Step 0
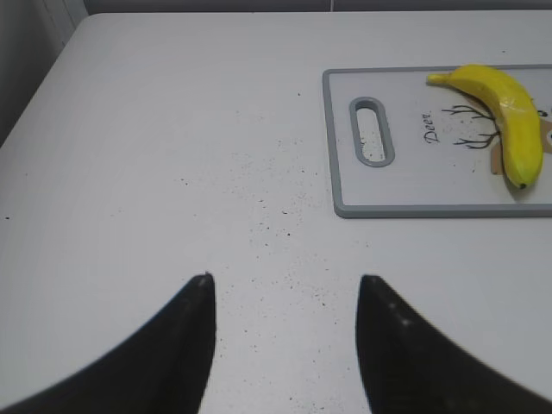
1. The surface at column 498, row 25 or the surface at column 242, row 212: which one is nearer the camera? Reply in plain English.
Depth-wise, of the surface at column 498, row 25 and the surface at column 242, row 212, the nearer is the surface at column 242, row 212.
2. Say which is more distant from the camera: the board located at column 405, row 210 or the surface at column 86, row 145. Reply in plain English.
Of the board located at column 405, row 210 and the surface at column 86, row 145, the one sitting further away is the surface at column 86, row 145.
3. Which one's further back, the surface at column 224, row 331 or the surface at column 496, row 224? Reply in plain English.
When the surface at column 224, row 331 and the surface at column 496, row 224 are compared by camera distance, the farther is the surface at column 496, row 224.
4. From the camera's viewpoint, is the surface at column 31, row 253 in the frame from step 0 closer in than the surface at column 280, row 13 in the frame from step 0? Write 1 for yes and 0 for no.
1
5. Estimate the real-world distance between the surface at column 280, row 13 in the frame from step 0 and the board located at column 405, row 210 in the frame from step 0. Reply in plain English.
The actual distance between the surface at column 280, row 13 in the frame from step 0 and the board located at column 405, row 210 in the frame from step 0 is close to 396 mm.
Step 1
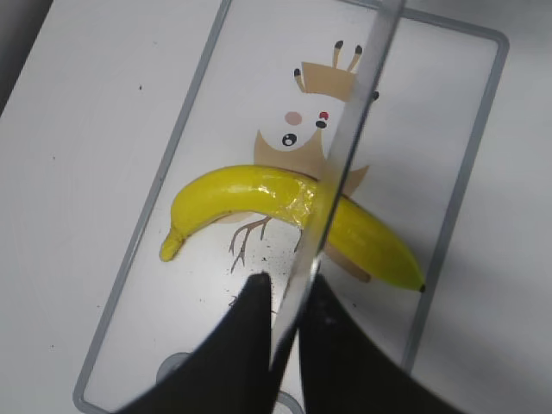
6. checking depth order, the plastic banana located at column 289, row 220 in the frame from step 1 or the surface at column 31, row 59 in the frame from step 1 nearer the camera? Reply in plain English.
Of the plastic banana located at column 289, row 220 in the frame from step 1 and the surface at column 31, row 59 in the frame from step 1, the one in front from the camera's view is the plastic banana located at column 289, row 220 in the frame from step 1.
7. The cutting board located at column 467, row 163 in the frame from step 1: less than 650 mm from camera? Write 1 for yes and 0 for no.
1
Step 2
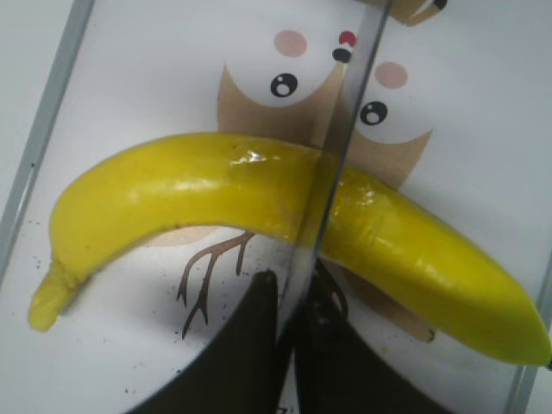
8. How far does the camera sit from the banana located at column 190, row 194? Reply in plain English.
The banana located at column 190, row 194 lies at roughly 134 mm from the camera.
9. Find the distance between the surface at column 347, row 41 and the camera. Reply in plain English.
From the lens, the surface at column 347, row 41 is about 166 mm away.
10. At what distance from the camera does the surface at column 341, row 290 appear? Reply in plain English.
The surface at column 341, row 290 sits 167 mm from the camera.
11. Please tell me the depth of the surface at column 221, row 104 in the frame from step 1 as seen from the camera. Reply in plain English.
The surface at column 221, row 104 in the frame from step 1 lies at roughly 336 mm from the camera.
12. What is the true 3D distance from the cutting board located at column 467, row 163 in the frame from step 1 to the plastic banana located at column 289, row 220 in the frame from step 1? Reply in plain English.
Measured point to point, the cutting board located at column 467, row 163 in the frame from step 1 and the plastic banana located at column 289, row 220 in the frame from step 1 are 139 mm apart.
